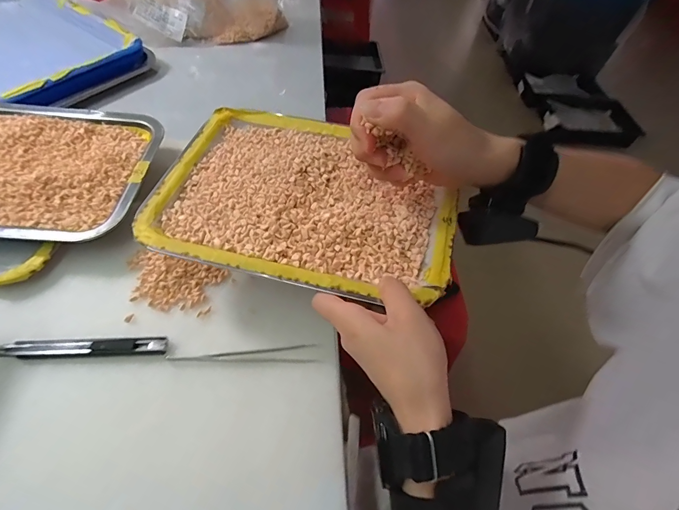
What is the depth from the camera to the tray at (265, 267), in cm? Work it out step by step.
Edges: (142, 201), (451, 275)
Real span across the view: about 28.5 cm
Apparent span = sqrt((451 - 142)^2 + (275 - 201)^2) = 318 px
Focal length: about 360 px
Depth = focal length * real span / apparent span = 360 * 28.5 / 318 = 32.3 cm
